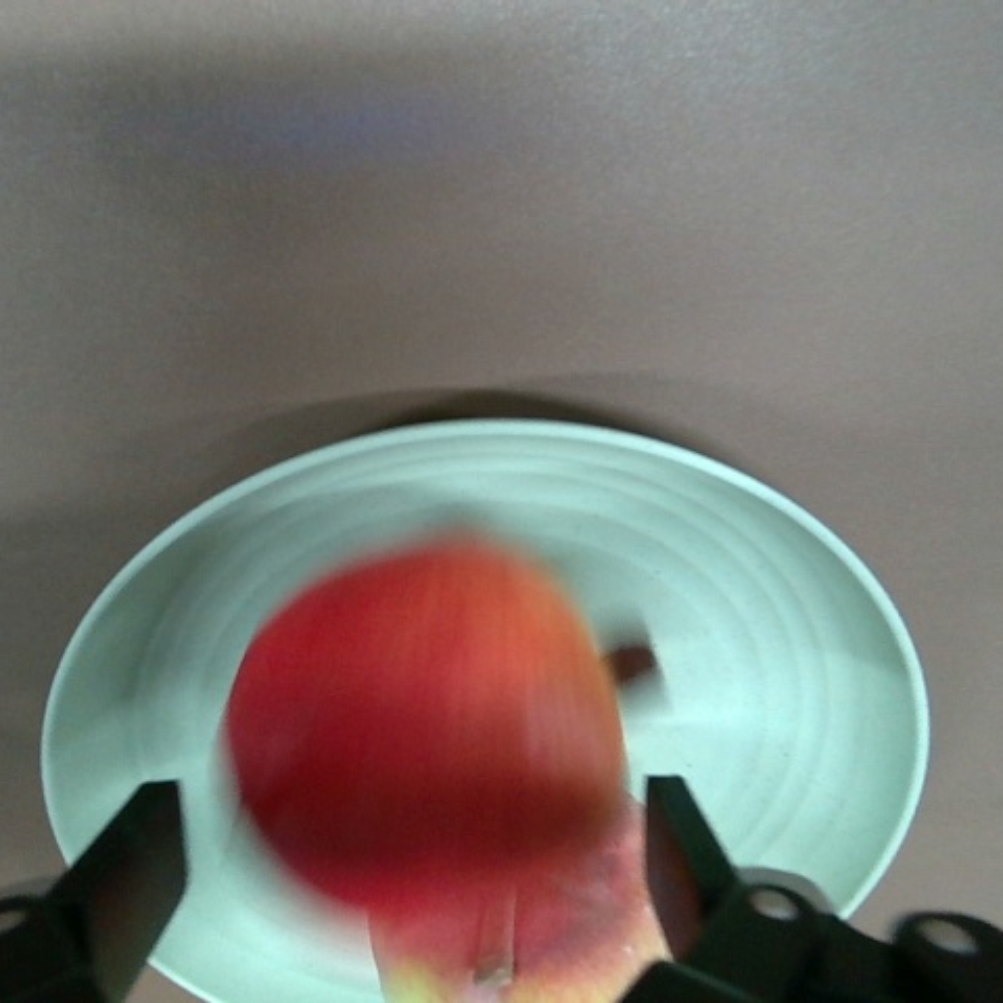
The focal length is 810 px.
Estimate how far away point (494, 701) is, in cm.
15.3
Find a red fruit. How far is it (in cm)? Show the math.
Position in the image: (423, 724)
Opposite edges: (239, 794), (598, 658)
Apparent span = √((598 − 239)² + (794 − 658)²) = 384 px
Physical span ≈ 7.8 cm
Distance = focal length × physical span / apparent span = 810 × 7.8 / 384 = 16.5 cm
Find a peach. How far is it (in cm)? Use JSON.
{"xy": [525, 928], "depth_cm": 16.4}
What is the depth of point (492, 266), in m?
0.169
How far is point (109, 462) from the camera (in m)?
0.187
